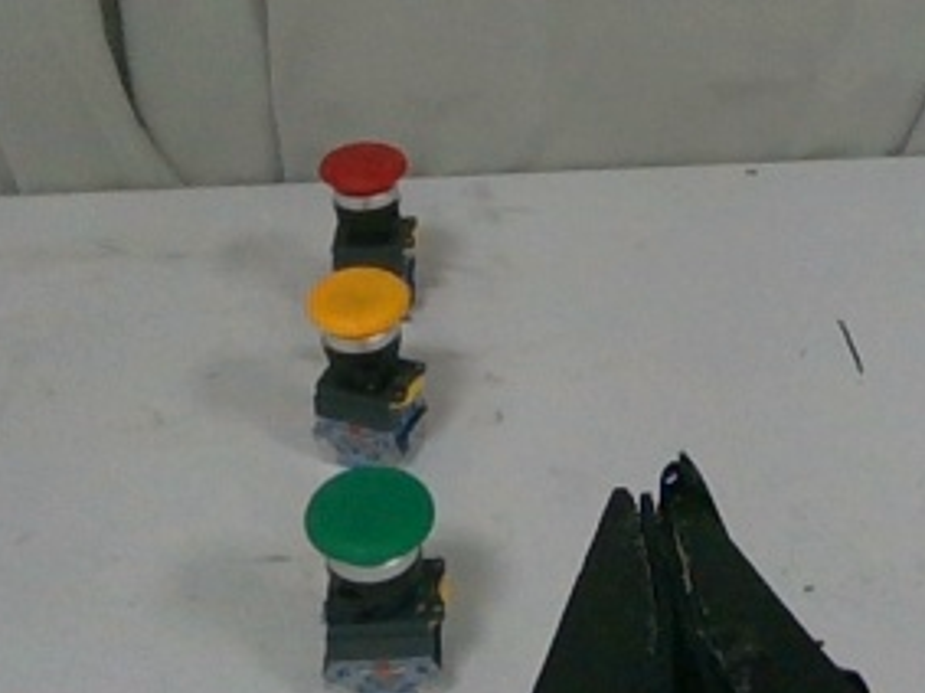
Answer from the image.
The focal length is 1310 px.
- Suppose the gripper picks items starting from the bottom of the frame and working up. Which of the green button at pixel column 374, row 514 or the red-capped button at pixel column 367, row 165 does it pick first?
- The green button.
- If an ultrasonic sensor beside the lens pinged both, which echo would return last: the red-capped button at pixel column 367, row 165 or the green button at pixel column 374, row 514?
- The red-capped button.
- Plotting raw top-origin pixel (x, y) centers on a standard y-up chart, which point sits nearer the chart's bottom, the yellow button at pixel column 357, row 302 or the green button at pixel column 374, row 514?
- The yellow button.
